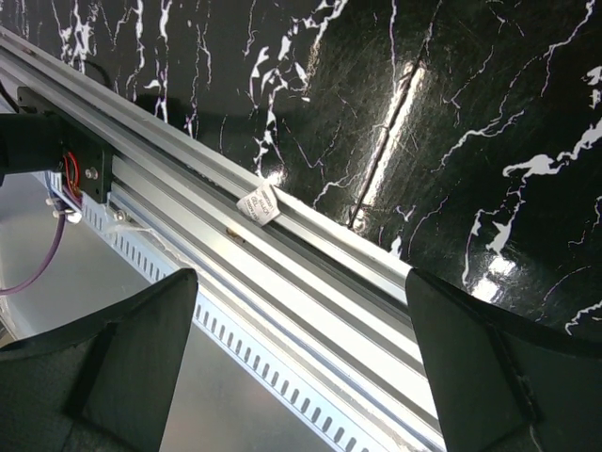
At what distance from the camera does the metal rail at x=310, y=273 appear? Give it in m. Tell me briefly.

Approximately 0.262 m.

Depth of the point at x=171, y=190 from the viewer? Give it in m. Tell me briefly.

Somewhere near 0.338 m.

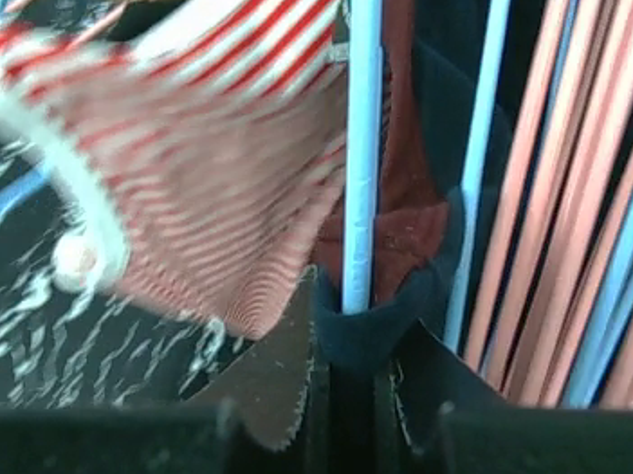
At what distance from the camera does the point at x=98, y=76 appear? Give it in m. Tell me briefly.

Approximately 0.244 m.

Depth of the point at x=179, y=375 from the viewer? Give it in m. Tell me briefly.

Somewhere near 0.625 m.

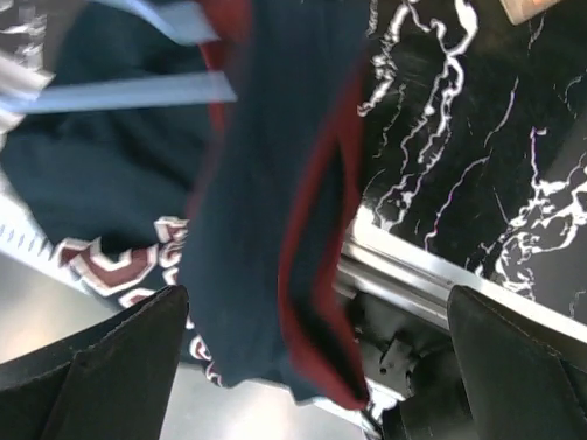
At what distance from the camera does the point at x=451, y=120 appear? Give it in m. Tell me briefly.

Approximately 0.349 m.

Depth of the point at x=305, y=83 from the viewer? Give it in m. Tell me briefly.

Somewhere near 0.334 m.

